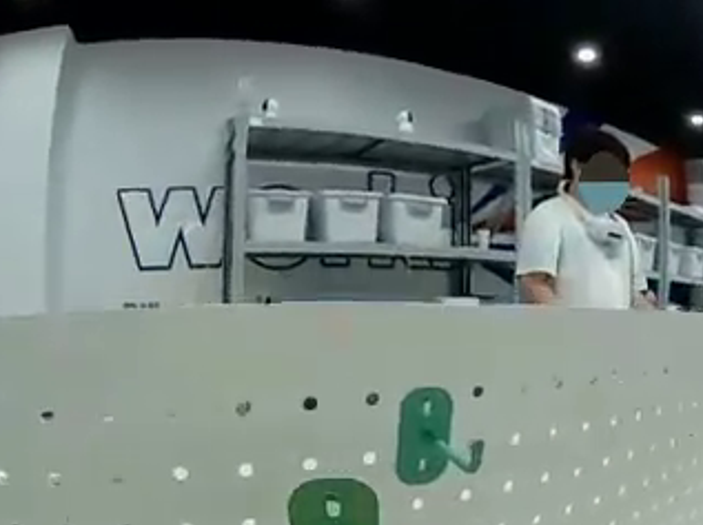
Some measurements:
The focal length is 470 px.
From the viewpoint of this photo, the person @ (579, 249) is 141.8 centimetres away.
Straight-line distance, the person @ (579, 249) to the spot at (488, 98): 218.0 centimetres.
The distance between the lens and the white perforated mounting plate @ (52, 479) is 14.0 centimetres.
The camera is separated from the spot at (444, 390) by 19.2 centimetres.
